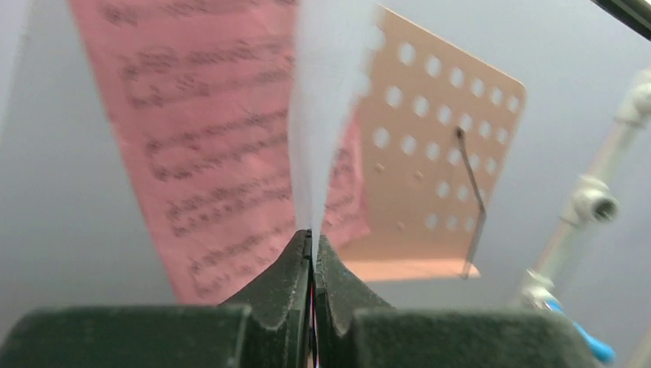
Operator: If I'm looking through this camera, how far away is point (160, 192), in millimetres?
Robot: Approximately 283mm
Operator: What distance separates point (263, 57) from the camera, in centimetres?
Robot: Approximately 30.1cm
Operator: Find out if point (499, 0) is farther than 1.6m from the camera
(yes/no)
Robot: No
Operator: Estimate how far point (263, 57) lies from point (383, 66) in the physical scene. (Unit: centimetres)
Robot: Approximately 12.5cm
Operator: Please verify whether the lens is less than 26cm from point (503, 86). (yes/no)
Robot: No
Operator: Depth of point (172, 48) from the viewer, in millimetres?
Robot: Approximately 266mm
